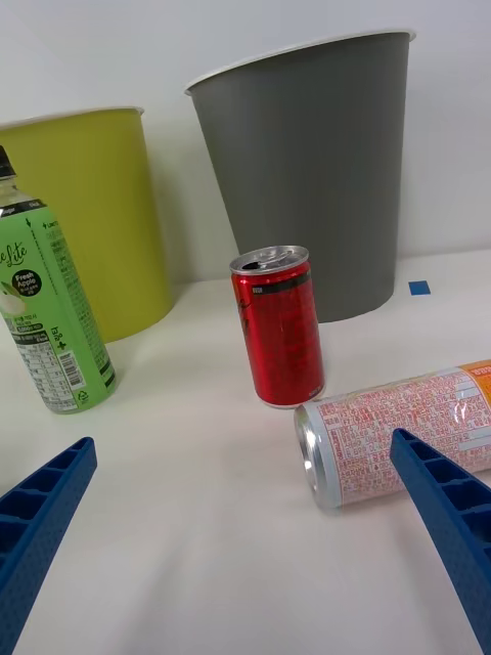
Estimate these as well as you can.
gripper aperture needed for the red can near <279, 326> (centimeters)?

5.1 centimeters

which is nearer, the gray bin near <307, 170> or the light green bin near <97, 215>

the gray bin

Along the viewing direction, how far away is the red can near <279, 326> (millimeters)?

257 millimeters

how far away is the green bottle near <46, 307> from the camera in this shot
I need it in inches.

11.4 inches

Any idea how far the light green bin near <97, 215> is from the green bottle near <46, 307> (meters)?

0.141 meters

